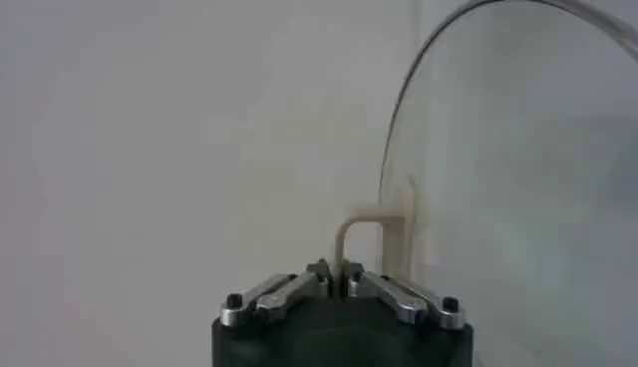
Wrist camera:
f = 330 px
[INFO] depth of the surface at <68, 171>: 46.1 centimeters
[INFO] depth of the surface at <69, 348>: 48.4 centimeters
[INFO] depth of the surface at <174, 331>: 47.5 centimeters
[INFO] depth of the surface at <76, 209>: 46.6 centimeters
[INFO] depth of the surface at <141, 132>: 45.3 centimeters
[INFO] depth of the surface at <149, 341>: 47.8 centimeters
